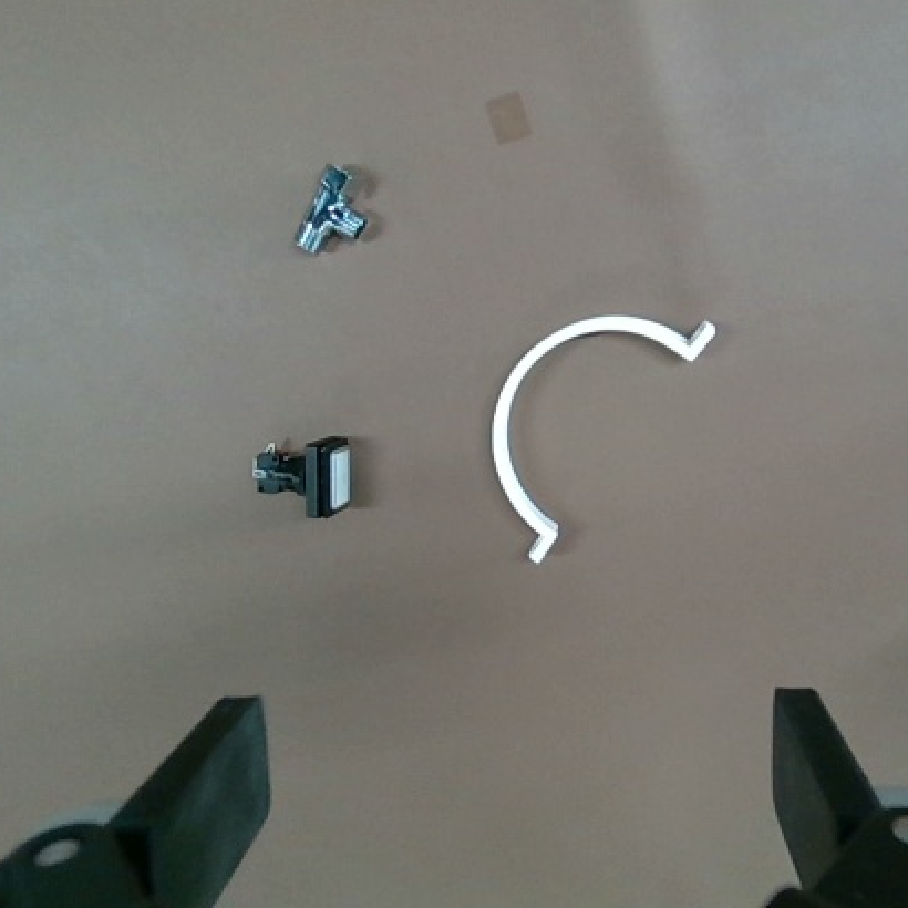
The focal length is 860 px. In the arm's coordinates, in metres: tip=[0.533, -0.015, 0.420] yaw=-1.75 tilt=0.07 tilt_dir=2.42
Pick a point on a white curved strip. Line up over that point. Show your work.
White curved strip: at (687, 344)
Spot straight below the gripper: (585, 386)
Gap right in the image: about 0.069 m
Gap up in the image: about 0.029 m
Image right, in the arm's axes = (cos(yaw), sin(yaw)) = (cos(-1.75), sin(-1.75)) = (-0.178, -0.984)
Image up, in the arm's axes = (-sin(yaw), cos(yaw)) = (0.984, -0.178)
Move = gap right * image right + gap up * image up = 0.069 * (-0.178, -0.984) + 0.029 * (0.984, -0.178) = (0.016, -0.073) m
Target = tip + move = (0.533, -0.015) + (0.016, -0.073) = (0.549, -0.088) m
Length of the move = sqrt(0.016^2 + (-0.073)^2) = 0.075 m
Already lined up (within 0.02 m)? 0.075 >= 0.02, so no
